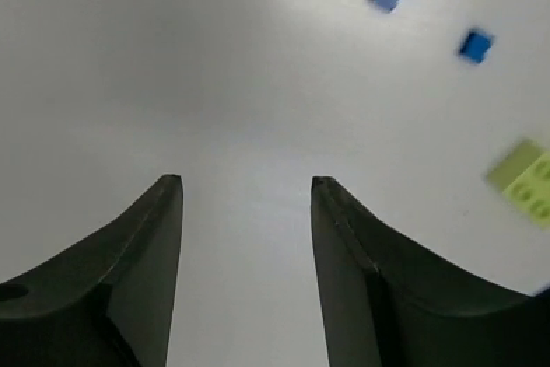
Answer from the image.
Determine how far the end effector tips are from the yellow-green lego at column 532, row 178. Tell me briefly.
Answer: Roughly 20.8cm.
